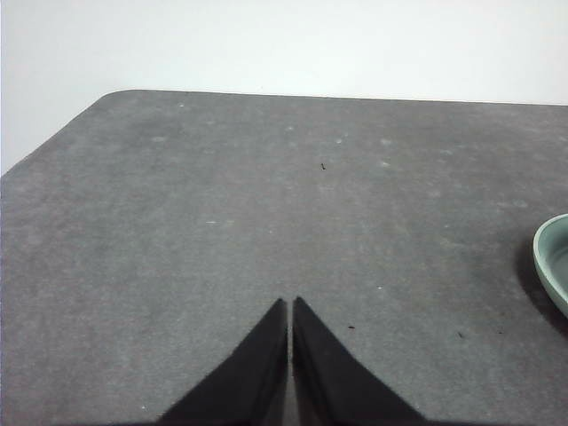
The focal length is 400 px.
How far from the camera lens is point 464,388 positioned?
0.24 meters

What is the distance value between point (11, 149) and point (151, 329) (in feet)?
2.11

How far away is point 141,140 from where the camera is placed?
0.52m

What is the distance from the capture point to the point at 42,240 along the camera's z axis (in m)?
0.33

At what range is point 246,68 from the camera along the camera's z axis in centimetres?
67.1

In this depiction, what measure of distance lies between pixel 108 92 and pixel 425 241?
22.91 inches

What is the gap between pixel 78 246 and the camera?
329 mm

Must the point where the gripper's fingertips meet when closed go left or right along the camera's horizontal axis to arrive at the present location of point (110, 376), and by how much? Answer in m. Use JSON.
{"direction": "left", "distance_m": 0.104}

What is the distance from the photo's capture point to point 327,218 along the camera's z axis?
0.38m

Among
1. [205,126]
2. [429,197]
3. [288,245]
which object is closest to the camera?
[288,245]

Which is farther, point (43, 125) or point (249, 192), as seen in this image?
point (43, 125)

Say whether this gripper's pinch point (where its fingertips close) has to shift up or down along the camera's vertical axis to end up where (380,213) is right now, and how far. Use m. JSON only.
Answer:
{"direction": "up", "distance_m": 0.030}

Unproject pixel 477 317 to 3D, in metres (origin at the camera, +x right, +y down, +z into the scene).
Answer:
(0.131, 0.073, 0.284)

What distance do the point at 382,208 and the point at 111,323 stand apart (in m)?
0.26

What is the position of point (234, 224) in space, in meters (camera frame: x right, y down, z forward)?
(-0.051, 0.010, 0.367)

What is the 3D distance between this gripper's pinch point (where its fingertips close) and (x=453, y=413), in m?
0.16

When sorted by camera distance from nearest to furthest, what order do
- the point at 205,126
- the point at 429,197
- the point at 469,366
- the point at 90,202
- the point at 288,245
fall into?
the point at 469,366 < the point at 288,245 < the point at 90,202 < the point at 429,197 < the point at 205,126

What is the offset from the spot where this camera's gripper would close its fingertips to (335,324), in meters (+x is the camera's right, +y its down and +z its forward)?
(0.029, 0.045, 0.149)

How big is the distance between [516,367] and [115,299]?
0.27 m

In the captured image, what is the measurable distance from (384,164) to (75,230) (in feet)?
1.11

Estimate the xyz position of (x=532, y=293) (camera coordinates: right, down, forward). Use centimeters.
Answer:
(18.3, 6.1, 30.8)

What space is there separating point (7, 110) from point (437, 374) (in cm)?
77.1

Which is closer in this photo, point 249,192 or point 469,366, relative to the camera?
point 469,366

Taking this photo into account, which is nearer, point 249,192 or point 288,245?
point 288,245

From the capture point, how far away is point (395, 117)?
63.4 cm

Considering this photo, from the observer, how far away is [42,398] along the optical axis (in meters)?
0.22

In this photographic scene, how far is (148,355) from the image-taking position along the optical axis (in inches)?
9.68
